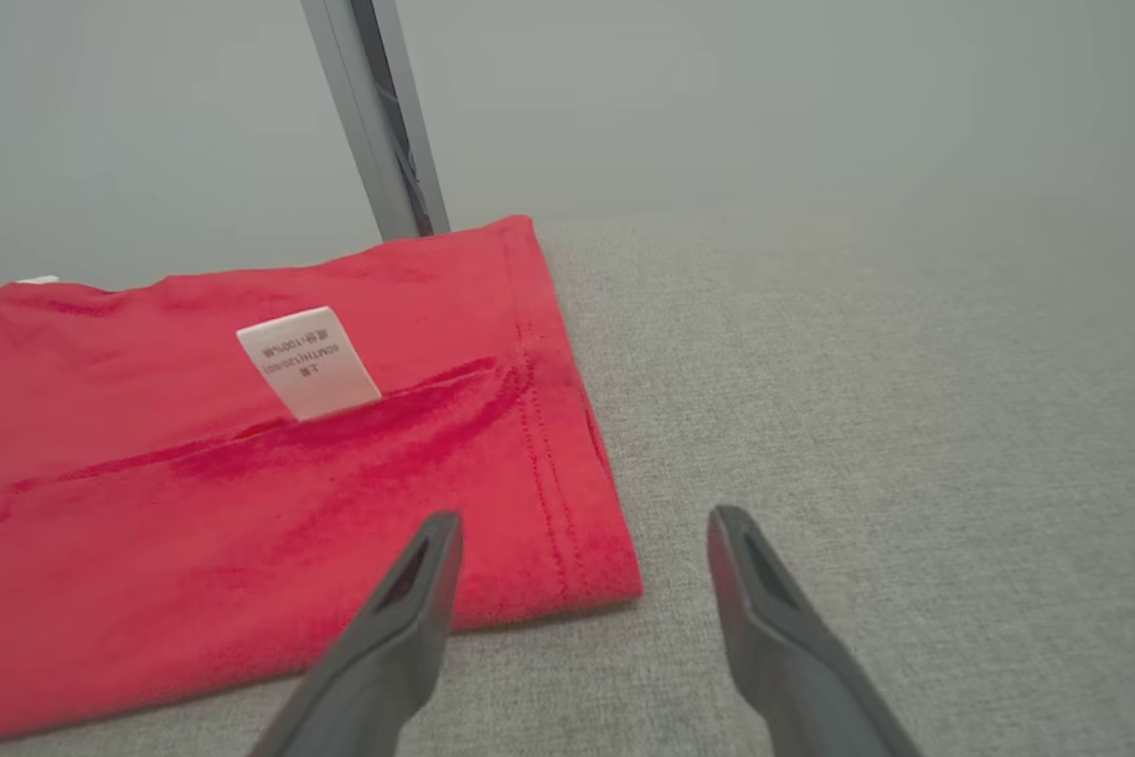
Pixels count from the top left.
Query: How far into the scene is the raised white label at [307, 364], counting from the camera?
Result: 0.164 m
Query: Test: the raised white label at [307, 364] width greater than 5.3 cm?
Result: No
